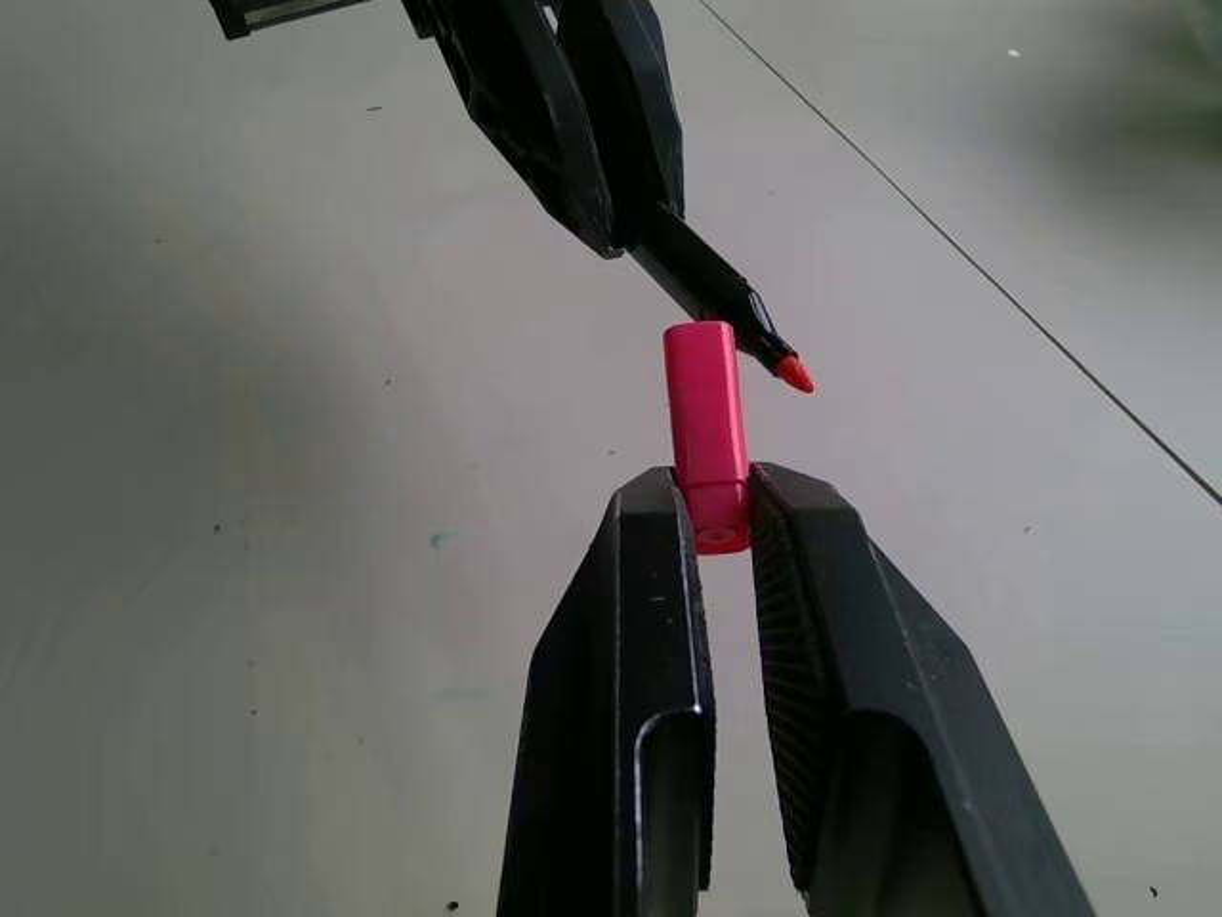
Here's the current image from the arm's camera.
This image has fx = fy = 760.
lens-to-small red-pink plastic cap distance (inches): 4.1
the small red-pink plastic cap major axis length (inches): 1.3
